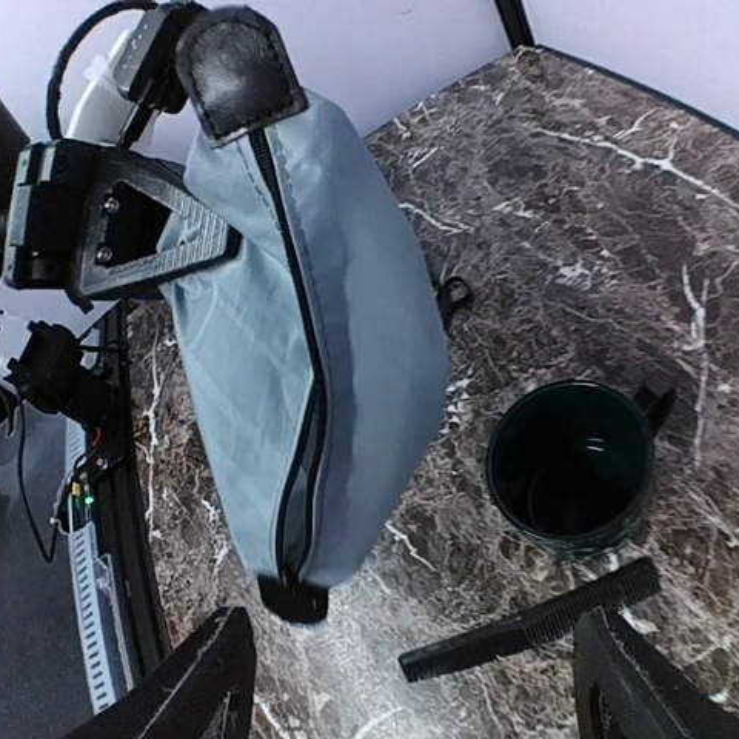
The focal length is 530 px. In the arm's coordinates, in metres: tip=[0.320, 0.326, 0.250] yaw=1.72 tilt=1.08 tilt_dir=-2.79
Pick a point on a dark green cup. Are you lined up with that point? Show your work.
Dark green cup: at (571, 447)
Where the gripper would land if lowered straight down: (555, 664)
Offset right in the picture ≈ 0.026 m
Offset up in the picture ≈ 0.135 m
Picture right, in the arm's axes = (cos(yaw), sin(yaw)) = (cos(1.72), sin(1.72)) = (-0.149, 0.989)
Picture up, in the arm's axes = (-sin(yaw), cos(yaw)) = (-0.989, -0.149)
Move = offset right × picture right + offset up × picture up = 0.026 × (-0.149, 0.989) + 0.135 × (-0.989, -0.149) = (-0.137, 0.006) m
Goal = tip + move = (0.320, 0.326) + (-0.137, 0.006) = (0.183, 0.332) m
Distance to move = √((-0.137)² + 0.006²) = 0.137 m
Lined up (within 0.02 m)? 0.137 ≥ 0.02, so no
